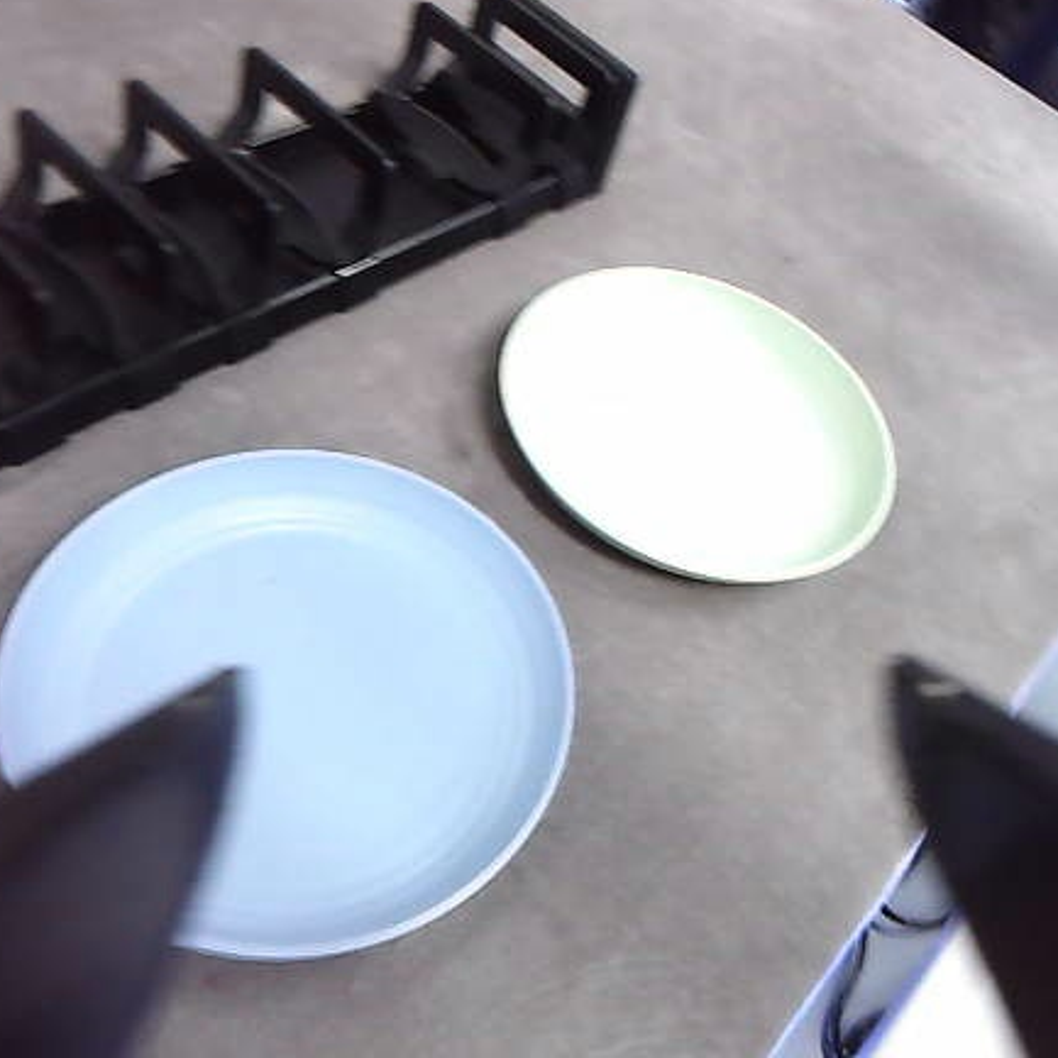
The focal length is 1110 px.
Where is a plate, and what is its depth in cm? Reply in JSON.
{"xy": [389, 624], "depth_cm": 44.2}
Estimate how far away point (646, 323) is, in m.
0.60
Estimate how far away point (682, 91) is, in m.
0.77
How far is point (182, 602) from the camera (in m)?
0.43
